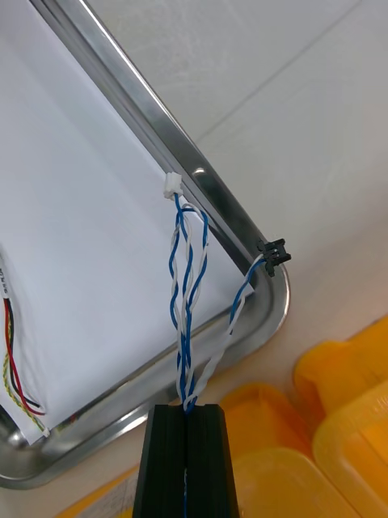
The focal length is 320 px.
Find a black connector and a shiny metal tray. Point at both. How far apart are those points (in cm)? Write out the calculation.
Black connector: at (274, 254), depth ≈ 17.1 cm
Shiny metal tray: at (131, 401), depth ≈ 20.8 cm
Difference across the image ≈ 12.7 cm
Depth difference = 20.8 - 17.1 = 3.7 cm
Distance = √(difference across the image² + depth difference²) = √(12.7² + 3.7²) = 13.2 cm
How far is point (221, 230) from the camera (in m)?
0.186
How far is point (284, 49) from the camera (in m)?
0.176
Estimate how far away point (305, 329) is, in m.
0.215
